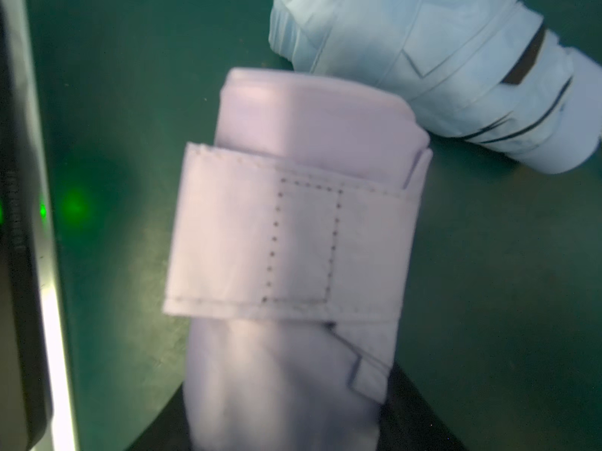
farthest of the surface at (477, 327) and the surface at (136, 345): surface at (477, 327)
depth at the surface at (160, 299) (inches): 4.5
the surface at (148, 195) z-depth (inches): 4.4
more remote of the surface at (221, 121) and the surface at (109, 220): surface at (109, 220)
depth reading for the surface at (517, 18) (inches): 3.7
